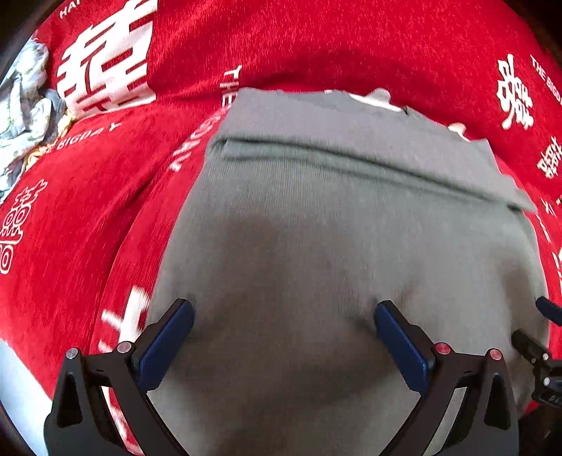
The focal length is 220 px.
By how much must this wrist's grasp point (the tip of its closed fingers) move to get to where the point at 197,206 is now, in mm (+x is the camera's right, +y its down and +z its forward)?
(-60, -58, 18)

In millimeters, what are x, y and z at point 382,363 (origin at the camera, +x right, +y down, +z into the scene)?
(56, 70, 97)

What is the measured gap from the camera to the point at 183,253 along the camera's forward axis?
0.13 meters

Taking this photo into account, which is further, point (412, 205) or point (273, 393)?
point (412, 205)

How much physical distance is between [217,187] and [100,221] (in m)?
0.13

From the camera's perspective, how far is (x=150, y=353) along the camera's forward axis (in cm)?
6.4

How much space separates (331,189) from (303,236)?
4.7cm

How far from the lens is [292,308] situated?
116 mm

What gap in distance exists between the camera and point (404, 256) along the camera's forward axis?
0.14 meters

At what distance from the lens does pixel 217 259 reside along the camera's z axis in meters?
0.13

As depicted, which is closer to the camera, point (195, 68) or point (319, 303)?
point (319, 303)

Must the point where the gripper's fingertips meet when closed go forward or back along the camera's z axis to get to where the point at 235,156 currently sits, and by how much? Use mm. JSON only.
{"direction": "forward", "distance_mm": 39}

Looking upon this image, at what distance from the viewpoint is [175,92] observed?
303mm

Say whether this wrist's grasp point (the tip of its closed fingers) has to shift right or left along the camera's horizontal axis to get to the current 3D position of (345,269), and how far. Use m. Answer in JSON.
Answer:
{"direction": "right", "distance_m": 0.038}

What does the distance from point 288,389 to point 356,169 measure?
16.4 cm

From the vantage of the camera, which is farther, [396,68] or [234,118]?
[396,68]

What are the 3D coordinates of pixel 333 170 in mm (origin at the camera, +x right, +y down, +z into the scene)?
(42, -56, 170)

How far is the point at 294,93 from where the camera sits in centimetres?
28.0

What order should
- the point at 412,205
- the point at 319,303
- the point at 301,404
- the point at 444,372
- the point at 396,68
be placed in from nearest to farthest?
the point at 444,372 → the point at 301,404 → the point at 319,303 → the point at 412,205 → the point at 396,68

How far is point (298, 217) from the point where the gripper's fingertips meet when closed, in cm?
5.2

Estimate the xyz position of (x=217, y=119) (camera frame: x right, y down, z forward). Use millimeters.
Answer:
(-91, -170, 268)

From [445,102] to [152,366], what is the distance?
484mm

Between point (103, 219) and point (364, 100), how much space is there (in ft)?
1.33

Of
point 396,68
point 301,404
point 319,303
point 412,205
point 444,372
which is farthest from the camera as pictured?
point 396,68

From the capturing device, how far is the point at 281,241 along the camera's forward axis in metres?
0.14

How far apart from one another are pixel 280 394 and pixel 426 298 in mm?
108

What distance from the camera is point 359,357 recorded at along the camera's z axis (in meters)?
0.10
